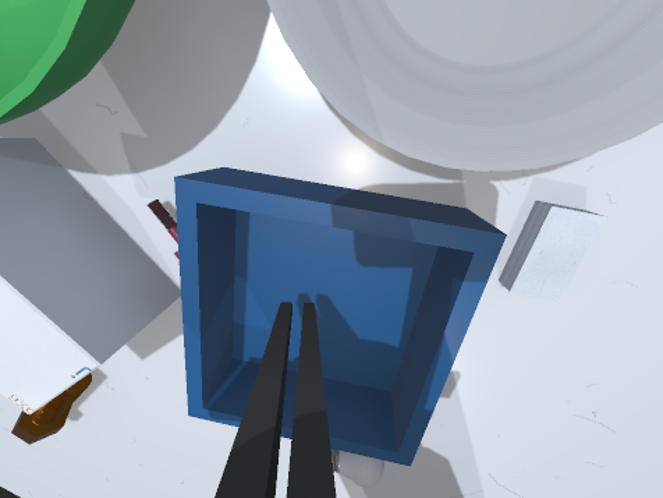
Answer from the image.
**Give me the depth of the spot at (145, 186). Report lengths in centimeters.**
13.5 cm.

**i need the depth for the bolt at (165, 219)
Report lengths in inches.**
5.1 in.

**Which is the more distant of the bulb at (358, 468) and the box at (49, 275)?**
The bulb.

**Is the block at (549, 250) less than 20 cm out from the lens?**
Yes.

